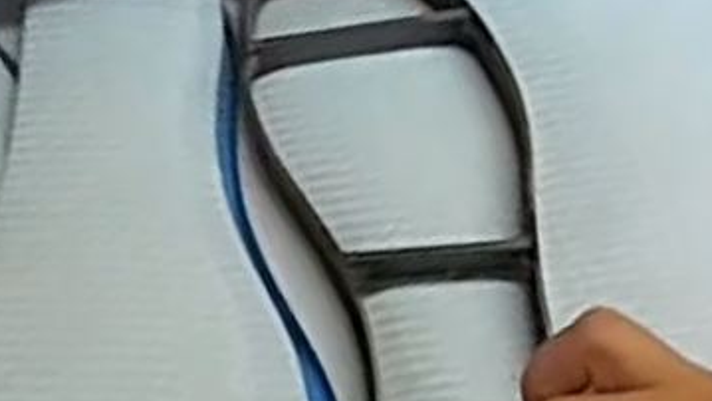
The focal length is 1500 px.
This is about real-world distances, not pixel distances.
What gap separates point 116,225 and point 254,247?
0.157 feet

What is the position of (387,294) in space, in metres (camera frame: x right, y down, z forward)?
(0.011, 0.031, 0.498)

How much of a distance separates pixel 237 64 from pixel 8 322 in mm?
128

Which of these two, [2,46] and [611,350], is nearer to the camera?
[611,350]

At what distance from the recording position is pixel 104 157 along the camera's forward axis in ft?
1.74

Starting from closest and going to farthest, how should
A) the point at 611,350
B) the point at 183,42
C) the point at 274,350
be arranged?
the point at 611,350, the point at 274,350, the point at 183,42

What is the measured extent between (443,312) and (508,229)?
0.04 meters

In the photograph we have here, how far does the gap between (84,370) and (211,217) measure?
68mm

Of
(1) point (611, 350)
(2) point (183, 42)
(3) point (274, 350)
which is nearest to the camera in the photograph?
(1) point (611, 350)

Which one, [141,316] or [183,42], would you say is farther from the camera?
[183,42]

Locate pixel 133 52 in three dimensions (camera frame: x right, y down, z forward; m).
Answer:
(-0.080, -0.053, 0.549)

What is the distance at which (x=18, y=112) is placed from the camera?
0.54 meters

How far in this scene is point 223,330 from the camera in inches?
19.47

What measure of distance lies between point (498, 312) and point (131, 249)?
12.6cm

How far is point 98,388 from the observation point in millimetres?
489

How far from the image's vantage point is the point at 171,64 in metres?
0.55

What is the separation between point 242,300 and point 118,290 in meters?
0.04

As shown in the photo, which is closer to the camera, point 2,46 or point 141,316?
point 141,316

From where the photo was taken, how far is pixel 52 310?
0.50 m

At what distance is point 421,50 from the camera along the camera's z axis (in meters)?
0.56

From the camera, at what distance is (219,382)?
0.49 meters

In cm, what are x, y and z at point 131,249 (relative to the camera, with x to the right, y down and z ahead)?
(-7.6, 1.7, 51.2)

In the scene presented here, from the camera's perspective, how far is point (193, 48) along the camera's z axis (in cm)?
55.6
